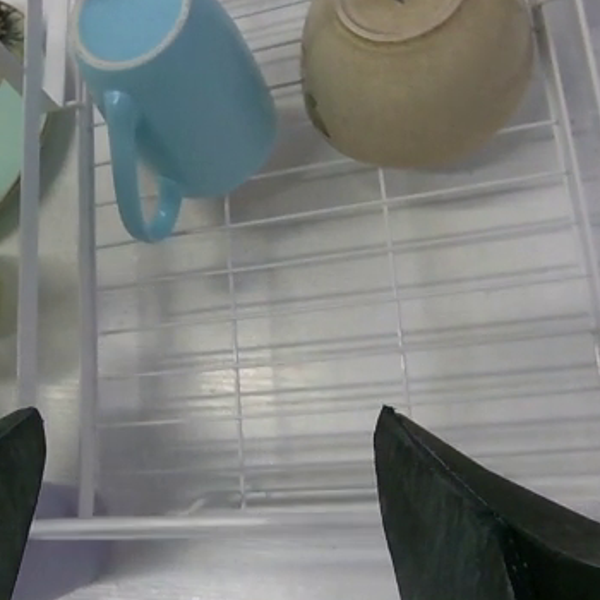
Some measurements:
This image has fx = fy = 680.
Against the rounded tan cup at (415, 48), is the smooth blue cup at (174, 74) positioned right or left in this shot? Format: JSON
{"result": "left"}

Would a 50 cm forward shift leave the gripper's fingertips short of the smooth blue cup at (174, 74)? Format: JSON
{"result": false}

